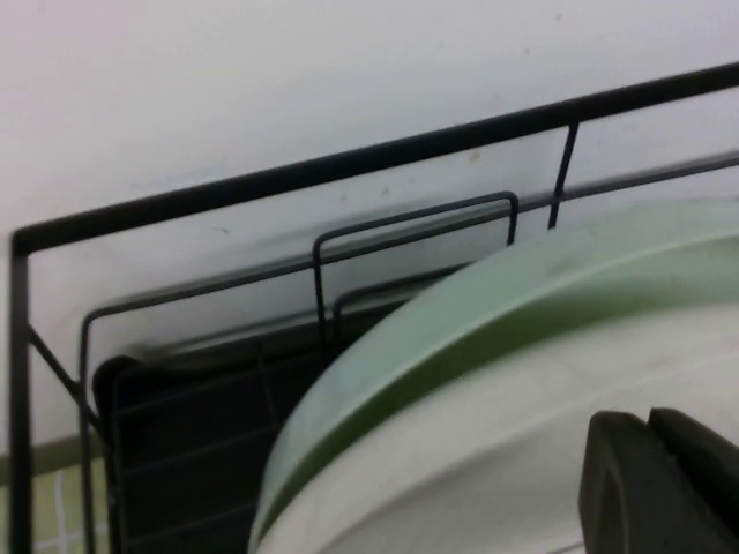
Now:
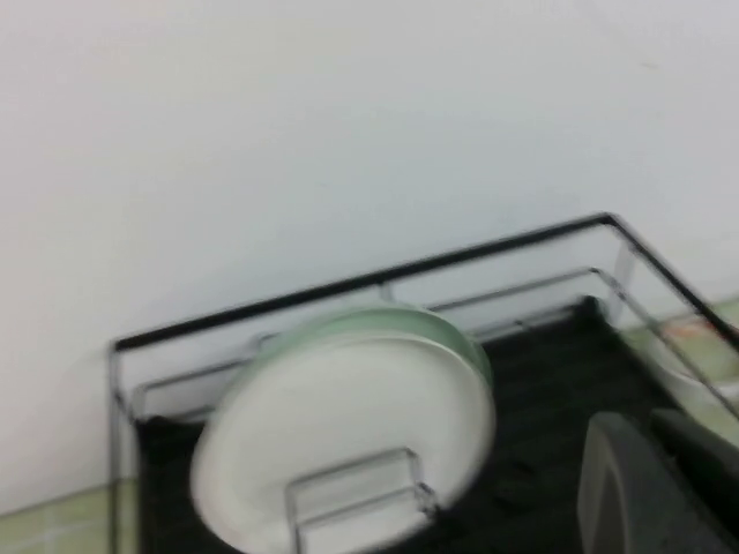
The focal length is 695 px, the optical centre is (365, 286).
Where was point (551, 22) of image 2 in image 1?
out of view
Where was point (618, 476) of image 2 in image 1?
on the gripper
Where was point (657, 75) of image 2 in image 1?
out of view
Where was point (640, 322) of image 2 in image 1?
out of view
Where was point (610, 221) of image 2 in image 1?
out of view
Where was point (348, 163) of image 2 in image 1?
out of view
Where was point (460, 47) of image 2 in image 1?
out of view
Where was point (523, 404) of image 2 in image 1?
out of view
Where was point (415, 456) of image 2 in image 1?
hidden
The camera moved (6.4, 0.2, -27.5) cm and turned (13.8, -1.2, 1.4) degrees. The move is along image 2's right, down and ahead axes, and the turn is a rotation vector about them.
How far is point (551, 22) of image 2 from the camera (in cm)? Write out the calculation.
In image 1: out of view, so can't triangulate
Depth by eye: about 47.0 cm
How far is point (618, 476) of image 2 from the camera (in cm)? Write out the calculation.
In image 1: it moves with the camera, so can't triangulate
Depth by eye: about 9.1 cm
